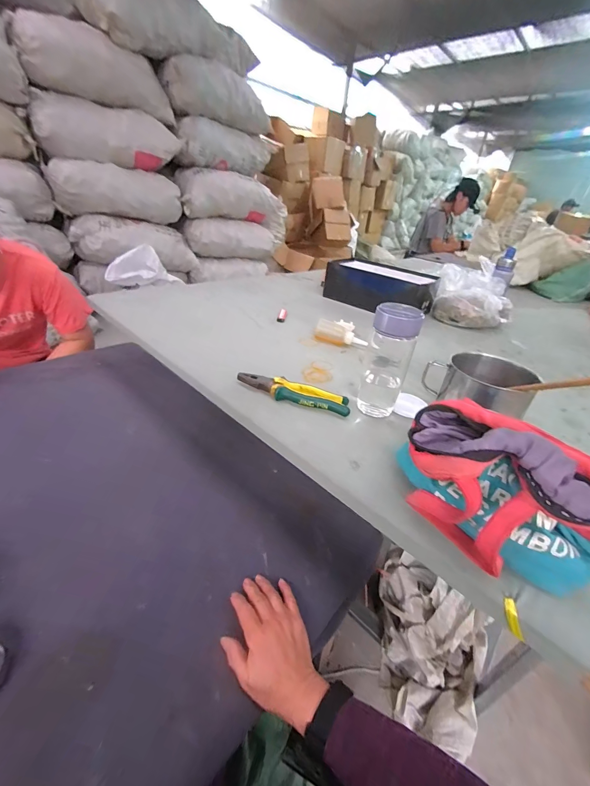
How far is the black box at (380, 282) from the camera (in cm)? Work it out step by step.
Opposite edges: (324, 277), (434, 299)
Actual span parallel to the image plane ≈ 37.4 cm
Span in pixels = √((434 - 324)² + (299 - 277)²) = 112 px
Focal length ≈ 320 px
Depth = focal length · actual span / span in pixels = 320 · 37.4 / 112 = 106.9 cm
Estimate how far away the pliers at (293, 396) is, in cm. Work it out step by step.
Opposite edges: (237, 379), (348, 406)
Actual span parallel to the image plane ≈ 19.8 cm
Span in pixels = √((348 - 237)² + (406 - 379)²) = 114 px
Depth = focal length · actual span / span in pixels = 320 · 19.8 / 114 = 55.6 cm
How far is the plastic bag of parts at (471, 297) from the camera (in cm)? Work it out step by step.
Opposite edges: (431, 308), (511, 308)
Actual span parallel to the image plane ≈ 25.8 cm
Span in pixels = 511 - 431 = 80 px
Depth = focal length · actual span / span in pixels = 320 · 25.8 / 80 = 103.2 cm
